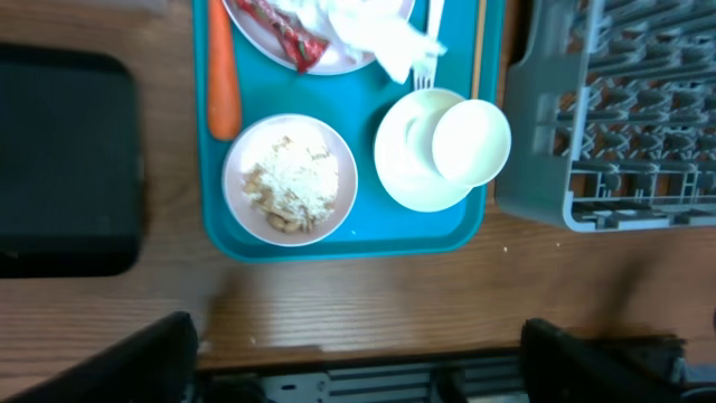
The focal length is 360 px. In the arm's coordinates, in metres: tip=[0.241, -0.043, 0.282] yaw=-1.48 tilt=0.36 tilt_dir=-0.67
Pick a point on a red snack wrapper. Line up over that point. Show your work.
Red snack wrapper: at (304, 46)
Spot straight below the gripper: (287, 185)
Gap right in the image ~ 0.015 m
Gap up in the image ~ 0.119 m
Image right, in the arm's axes = (cos(yaw), sin(yaw)) = (cos(-1.48), sin(-1.48)) = (0.091, -0.996)
Image up, in the arm's axes = (-sin(yaw), cos(yaw)) = (0.996, 0.091)
Move = gap right * image right + gap up * image up = 0.015 * (0.091, -0.996) + 0.119 * (0.996, 0.091) = (0.120, -0.004) m
Goal = tip + move = (0.241, -0.043) + (0.120, -0.004) = (0.361, -0.047) m
Length of the move = sqrt(0.120**2 + (-0.004)**2) = 0.120 m
Lined up before the move (within 0.02 m)? 0.120 >= 0.02, so no
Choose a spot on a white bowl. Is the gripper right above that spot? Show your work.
White bowl: at (244, 161)
Spot straight below the gripper: (287, 185)
Gap right in the image ~ -0.039 m
Gap up in the image ~ 0.021 m
Image right, in the arm's axes = (cos(yaw), sin(yaw)) = (cos(-1.48), sin(-1.48)) = (0.091, -0.996)
Image up, in the arm's axes = (-sin(yaw), cos(yaw)) = (0.996, 0.091)
Move = gap right * image right + gap up * image up = -0.039 * (0.091, -0.996) + 0.021 * (0.996, 0.091) = (0.017, 0.041) m
Goal = tip + move = (0.241, -0.043) + (0.017, 0.041) = (0.258, -0.002) m
Length of the move = sqrt(0.017**2 + 0.041**2) = 0.044 m
Lined up (within 0.02 m)? 0.044 >= 0.02, so no
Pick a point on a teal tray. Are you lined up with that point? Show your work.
Teal tray: at (349, 100)
Spot straight below the gripper: (287, 185)
Gap right in the image ~ 0.066 m
Gap up in the image ~ 0.081 m
Image right, in the arm's axes = (cos(yaw), sin(yaw)) = (cos(-1.48), sin(-1.48)) = (0.091, -0.996)
Image up, in the arm's axes = (-sin(yaw), cos(yaw)) = (0.996, 0.091)
Move = gap right * image right + gap up * image up = 0.066 * (0.091, -0.996) + 0.081 * (0.996, 0.091) = (0.087, -0.058) m
Goal = tip + move = (0.241, -0.043) + (0.087, -0.058) = (0.328, -0.101) m
Length of the move = sqrt(0.087**2 + (-0.058)**2) = 0.105 m
Lined up (within 0.02 m)? 0.105 >= 0.02, so no
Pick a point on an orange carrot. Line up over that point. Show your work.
Orange carrot: at (225, 101)
Spot straight below the gripper: (287, 185)
Gap right in the image ~ -0.052 m
Gap up in the image ~ 0.075 m
Image right, in the arm's axes = (cos(yaw), sin(yaw)) = (cos(-1.48), sin(-1.48)) = (0.091, -0.996)
Image up, in the arm's axes = (-sin(yaw), cos(yaw)) = (0.996, 0.091)
Move = gap right * image right + gap up * image up = -0.052 * (0.091, -0.996) + 0.075 * (0.996, 0.091) = (0.070, 0.059) m
Goal = tip + move = (0.241, -0.043) + (0.070, 0.059) = (0.311, 0.016) m
Length of the move = sqrt(0.070**2 + 0.059**2) = 0.092 m
Lined up before the move (within 0.02 m)? 0.092 >= 0.02, so no
